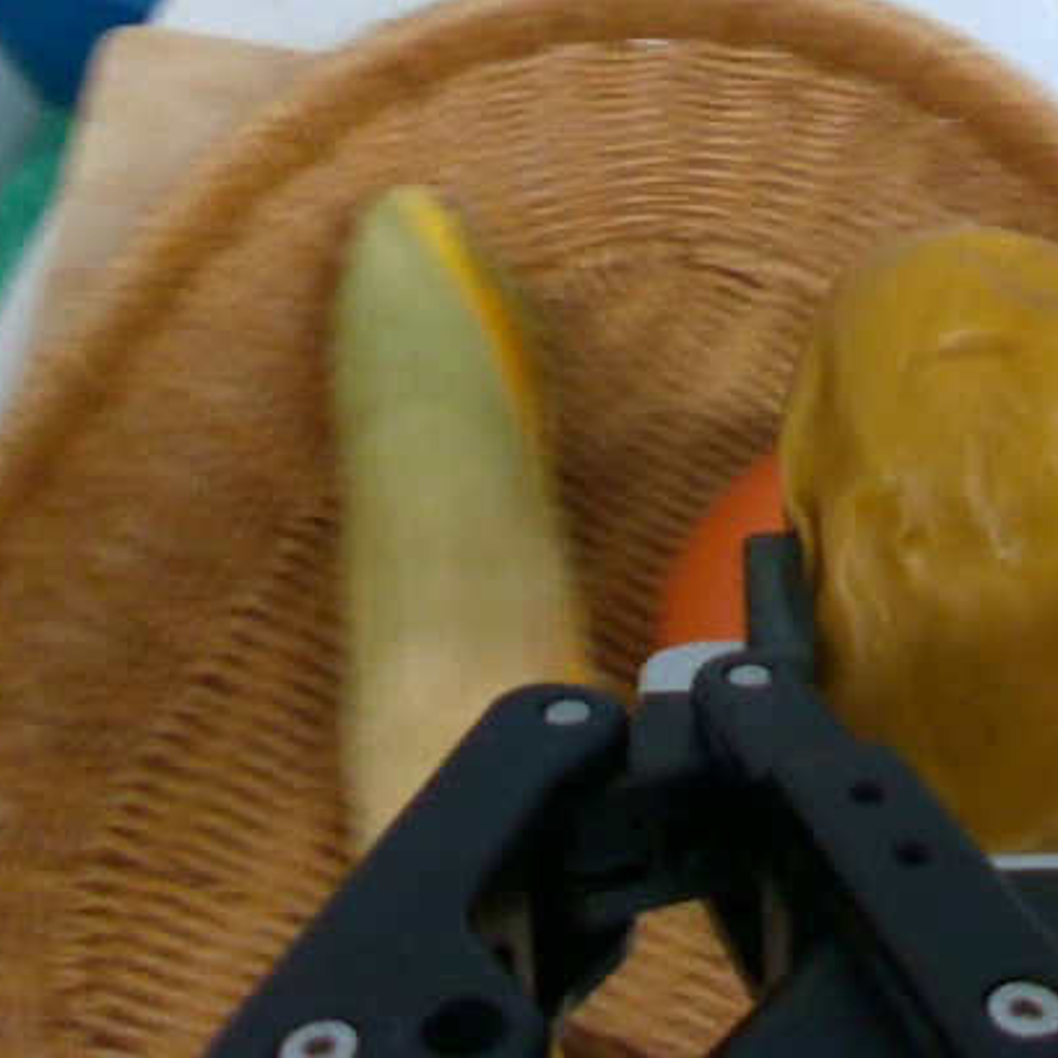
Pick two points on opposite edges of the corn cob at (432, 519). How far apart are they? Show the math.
Actual size ~ 4.8 cm
Edge pixels: (343, 522), (561, 515)
Size in pixels = sqrt((561 - 343)**2 + (522 - 515)**2) = 218 px
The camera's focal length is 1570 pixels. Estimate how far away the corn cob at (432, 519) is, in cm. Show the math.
Depth = focal length * actual size / size in pixels = 1570 * 4.8 / 218 = 34.6 cm
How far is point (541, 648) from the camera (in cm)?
34.3
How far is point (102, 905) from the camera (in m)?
0.365
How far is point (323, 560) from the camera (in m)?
0.384
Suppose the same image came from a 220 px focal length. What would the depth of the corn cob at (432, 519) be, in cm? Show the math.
Depth = focal length * actual size / size in pixels = 220 * 4.8 / 218 = 4.8 cm
